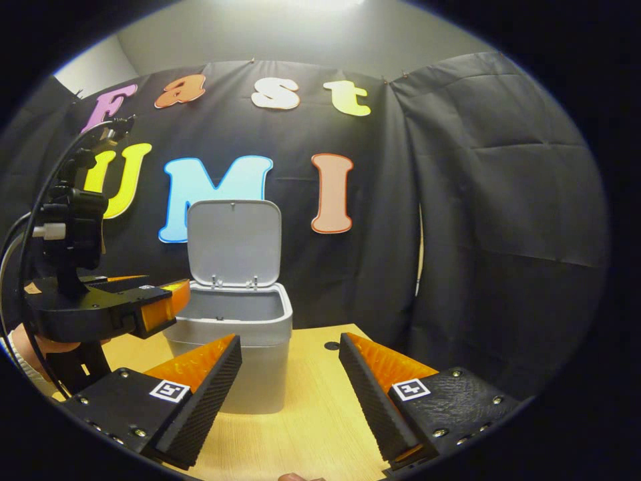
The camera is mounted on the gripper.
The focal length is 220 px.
Distance between point (276, 264) and point (218, 364) please
Options: 82 millimetres | 334 millimetres | 165 millimetres
Answer: 334 millimetres
How far does point (390, 149) lie from the point of view of this shot?
Options: 746 millimetres | 219 millimetres | 1377 millimetres | 404 millimetres
Answer: 746 millimetres
How far is point (214, 359) from point (255, 343)?
Options: 248 millimetres | 161 millimetres
Answer: 161 millimetres
How much distance separates the camera from point (255, 343)?
Options: 455 millimetres | 237 millimetres | 872 millimetres
Answer: 237 millimetres
